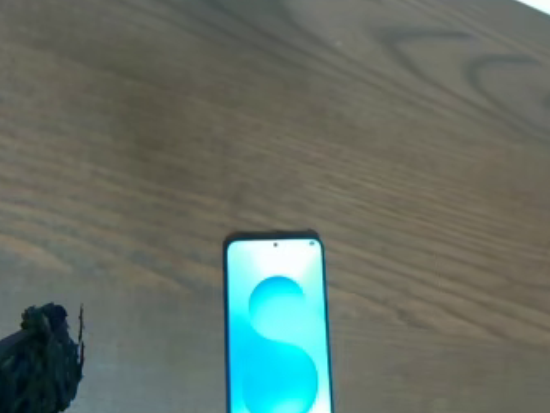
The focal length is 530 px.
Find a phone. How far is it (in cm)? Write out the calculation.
Position in the image: (275, 308)
Opposite edges: (227, 349), (328, 346)
Size in pixels = √((328 − 227)² + (349 − 346)²) = 101 px
Actual size ≈ 7.3 cm
Depth = focal length × actual size / size in pixels = 530 × 7.3 / 101 = 38.3 cm
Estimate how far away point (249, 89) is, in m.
0.420
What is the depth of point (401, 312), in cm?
42.6
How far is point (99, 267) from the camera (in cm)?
34.9
